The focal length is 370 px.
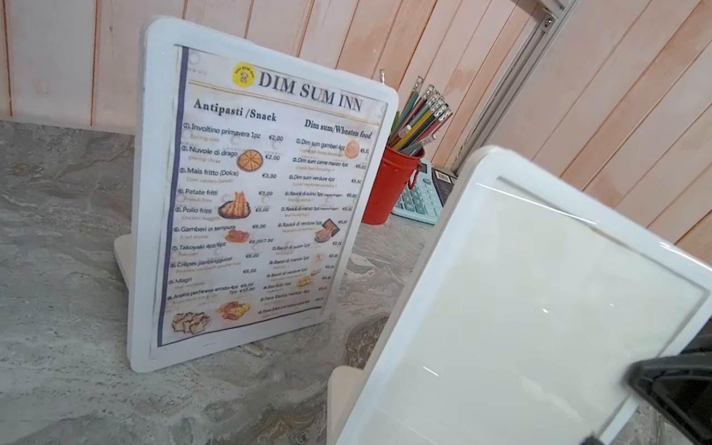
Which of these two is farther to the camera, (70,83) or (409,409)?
(70,83)

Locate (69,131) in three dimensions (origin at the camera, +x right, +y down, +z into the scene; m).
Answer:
(-0.287, -0.085, 0.443)

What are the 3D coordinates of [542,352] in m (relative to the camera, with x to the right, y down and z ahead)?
(0.098, 0.064, 0.179)

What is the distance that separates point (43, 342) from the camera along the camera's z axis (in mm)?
284

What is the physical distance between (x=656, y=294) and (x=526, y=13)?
0.726m

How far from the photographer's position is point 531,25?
29.36 inches

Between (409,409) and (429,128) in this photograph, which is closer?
(409,409)

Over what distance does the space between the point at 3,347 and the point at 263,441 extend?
17.2cm

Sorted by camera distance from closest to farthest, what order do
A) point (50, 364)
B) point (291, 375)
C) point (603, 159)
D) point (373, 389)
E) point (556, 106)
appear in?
point (373, 389)
point (50, 364)
point (291, 375)
point (603, 159)
point (556, 106)

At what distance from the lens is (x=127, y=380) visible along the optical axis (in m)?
0.282

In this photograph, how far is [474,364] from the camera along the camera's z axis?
18.0cm

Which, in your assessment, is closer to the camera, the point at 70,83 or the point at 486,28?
the point at 70,83

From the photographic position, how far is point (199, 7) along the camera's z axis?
1.565 ft

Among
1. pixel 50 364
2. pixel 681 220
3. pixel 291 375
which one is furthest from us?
pixel 681 220

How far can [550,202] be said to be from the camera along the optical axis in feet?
0.505

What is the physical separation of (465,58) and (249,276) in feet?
2.025

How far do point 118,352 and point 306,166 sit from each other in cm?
18.3

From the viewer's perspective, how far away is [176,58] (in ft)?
0.681

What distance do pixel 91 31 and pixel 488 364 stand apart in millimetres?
492

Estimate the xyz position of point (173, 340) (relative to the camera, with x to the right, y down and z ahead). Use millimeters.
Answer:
(-128, 81, 290)

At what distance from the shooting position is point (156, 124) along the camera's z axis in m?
0.217

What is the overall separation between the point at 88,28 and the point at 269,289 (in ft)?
1.080

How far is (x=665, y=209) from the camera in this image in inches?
23.41
